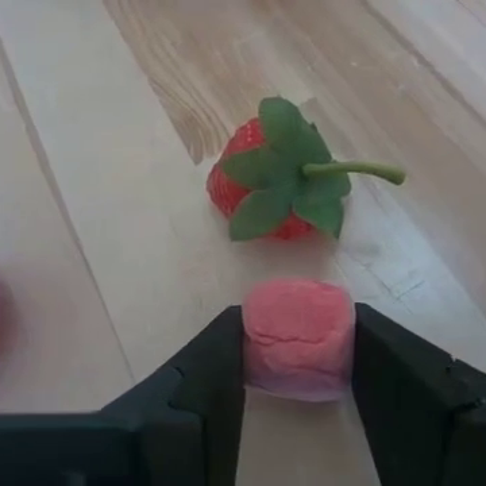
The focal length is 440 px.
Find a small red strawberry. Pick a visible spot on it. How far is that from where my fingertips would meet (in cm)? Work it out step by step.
Where the fingertips would meet: at (297, 321), depth ~ 10.9 cm
Small red strawberry: at (277, 182), depth ~ 10.1 cm
Ahead = object depth - fingertip depth = 10.1 - 10.9 = -0.8 cm
Right of the fingertips ~ -0.5 cm
Down from the fingertips ~ -3.3 cm
Straight-line distance = sqrt(ahead**2 + right**2 + down**2) = sqrt((-0.8)**2 + (-0.5)**2 + (-3.3)**2) = 3.4 cm
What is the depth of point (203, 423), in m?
0.060
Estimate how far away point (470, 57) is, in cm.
13.4
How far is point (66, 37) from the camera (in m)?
0.171
